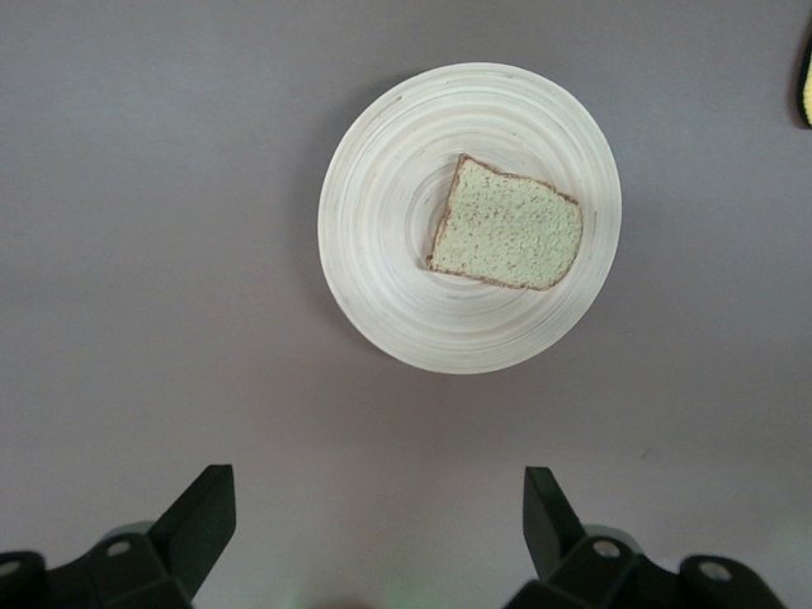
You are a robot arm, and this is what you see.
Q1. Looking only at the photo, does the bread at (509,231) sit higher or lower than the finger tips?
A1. The bread at (509,231) is higher in the photo.

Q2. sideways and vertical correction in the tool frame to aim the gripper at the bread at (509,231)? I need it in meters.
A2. You'd move 0.109 m right and 0.111 m up.

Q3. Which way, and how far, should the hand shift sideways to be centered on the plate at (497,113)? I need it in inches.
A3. Should be 3.6 in right.

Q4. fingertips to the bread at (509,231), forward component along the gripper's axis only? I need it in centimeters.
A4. 33.7 cm ahead.

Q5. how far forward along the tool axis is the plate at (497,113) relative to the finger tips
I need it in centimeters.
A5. 31.7 cm from the fingertips.

